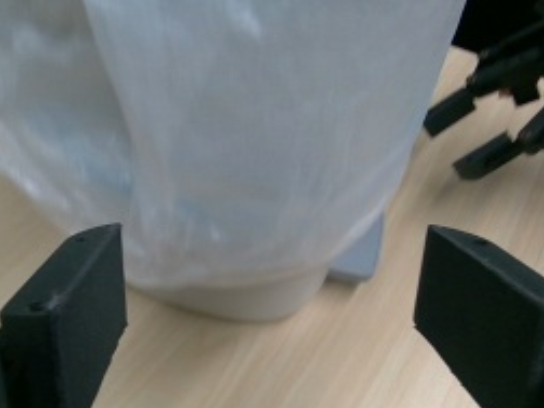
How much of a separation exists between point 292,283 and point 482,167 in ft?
0.564

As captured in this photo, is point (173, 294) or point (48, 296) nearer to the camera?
point (48, 296)

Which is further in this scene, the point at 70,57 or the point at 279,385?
the point at 279,385

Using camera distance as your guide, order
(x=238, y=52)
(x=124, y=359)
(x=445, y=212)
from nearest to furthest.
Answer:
(x=238, y=52), (x=124, y=359), (x=445, y=212)

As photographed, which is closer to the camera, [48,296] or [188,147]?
[48,296]

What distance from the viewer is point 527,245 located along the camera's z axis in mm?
393

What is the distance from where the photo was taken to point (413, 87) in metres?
0.190

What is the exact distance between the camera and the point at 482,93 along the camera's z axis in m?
0.375

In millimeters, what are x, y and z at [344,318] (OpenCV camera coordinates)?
(50, 81, 332)

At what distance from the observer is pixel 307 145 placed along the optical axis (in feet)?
0.547

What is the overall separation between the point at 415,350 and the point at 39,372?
29.6 centimetres

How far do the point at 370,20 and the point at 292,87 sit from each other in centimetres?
2.9

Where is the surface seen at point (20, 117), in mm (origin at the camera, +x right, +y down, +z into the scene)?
(-107, -37, 192)

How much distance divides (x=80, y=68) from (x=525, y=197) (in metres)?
0.392

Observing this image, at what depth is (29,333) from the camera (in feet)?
0.211

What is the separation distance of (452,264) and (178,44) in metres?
0.098

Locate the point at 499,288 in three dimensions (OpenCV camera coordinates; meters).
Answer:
(0.038, 0.014, 0.080)

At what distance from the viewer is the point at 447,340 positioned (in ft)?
0.311

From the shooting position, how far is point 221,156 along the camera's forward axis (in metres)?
0.162

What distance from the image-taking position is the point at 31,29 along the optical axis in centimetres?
16.9

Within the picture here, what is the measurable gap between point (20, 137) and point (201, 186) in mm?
89

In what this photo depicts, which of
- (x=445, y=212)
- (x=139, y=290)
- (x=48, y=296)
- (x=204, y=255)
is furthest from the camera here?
(x=445, y=212)

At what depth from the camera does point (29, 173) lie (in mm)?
196
